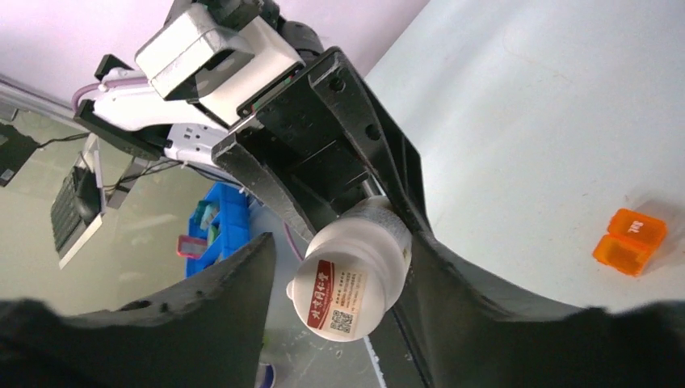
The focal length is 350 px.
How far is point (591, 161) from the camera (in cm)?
39.6
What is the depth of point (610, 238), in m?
0.341
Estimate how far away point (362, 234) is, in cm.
15.6
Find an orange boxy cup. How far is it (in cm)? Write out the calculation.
Pixel: (631, 239)
Edge pixels: (615, 268), (645, 215)
Size in the image = √((645 - 615)² + (268 - 215)²) = 61 px
Real size ≈ 5.8 cm
Distance from the camera = focal length · real size / size in the image = 350 · 5.8 / 61 = 33.3 cm
